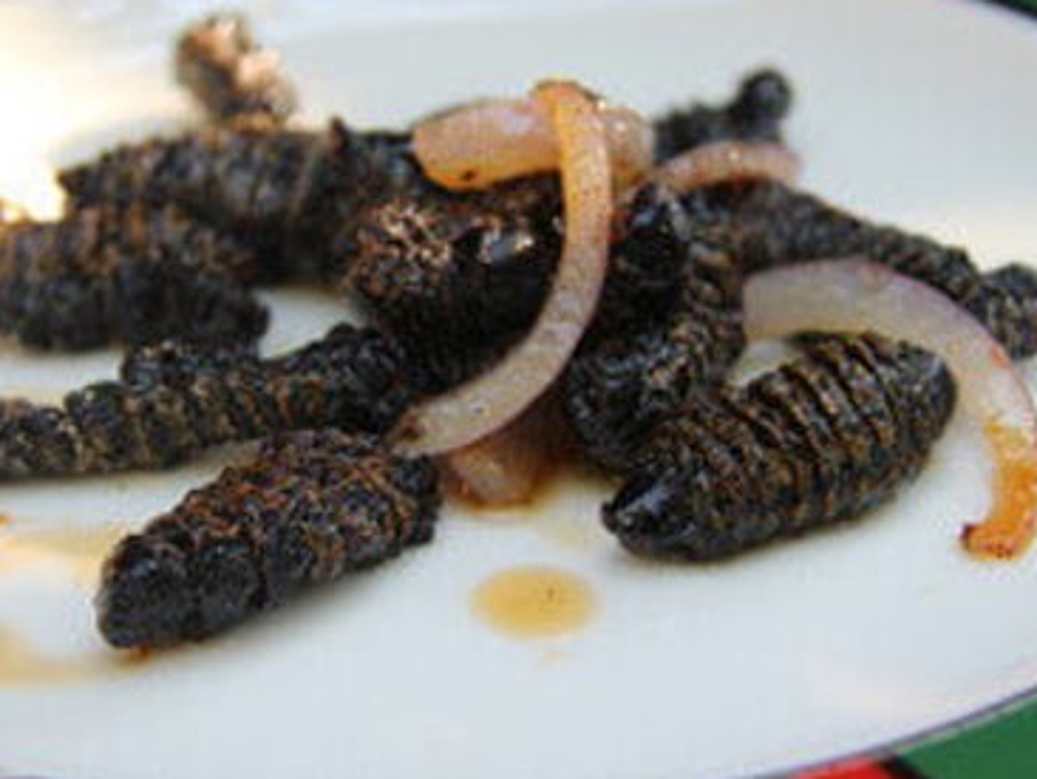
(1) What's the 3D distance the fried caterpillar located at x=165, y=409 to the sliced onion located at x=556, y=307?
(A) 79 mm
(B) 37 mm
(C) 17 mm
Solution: B
